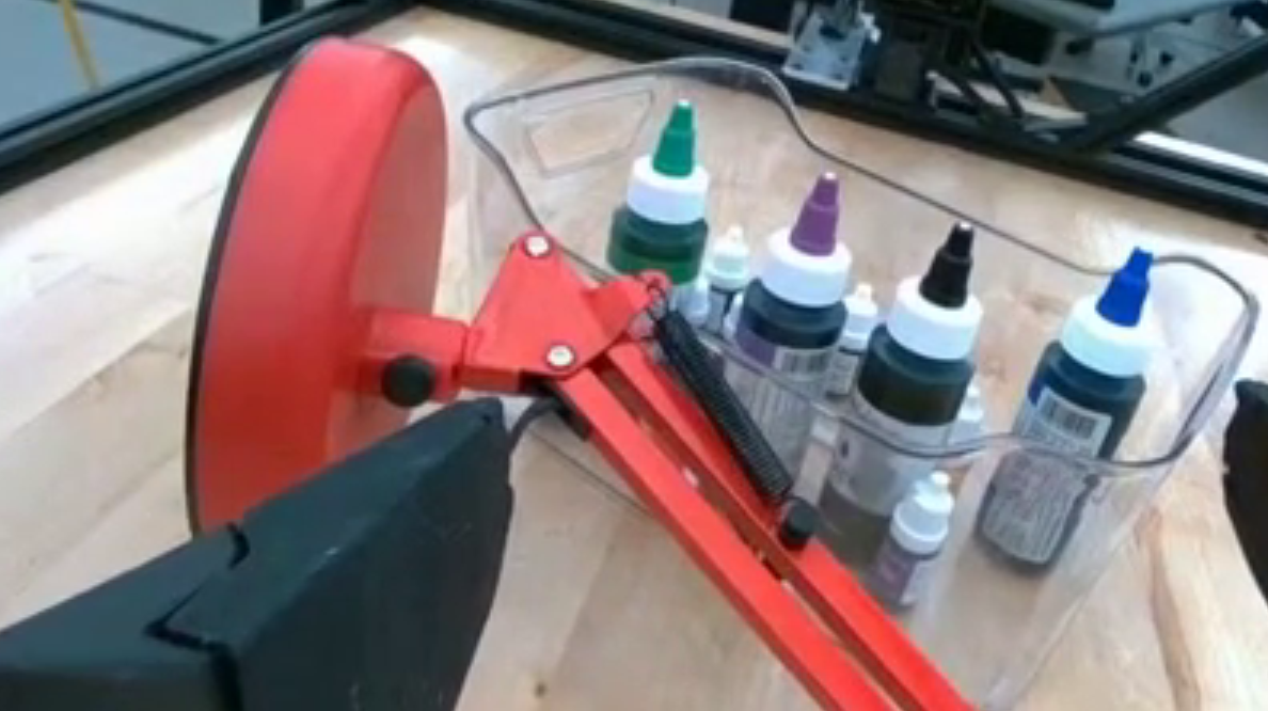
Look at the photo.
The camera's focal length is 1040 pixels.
If the image were rotated by two quarter turns, would the white cap at [923, 517] sit on the left or right? left
Right or left: which direction should I push the white cap at [923, 517] to widen its gap from the photo's centre line? right
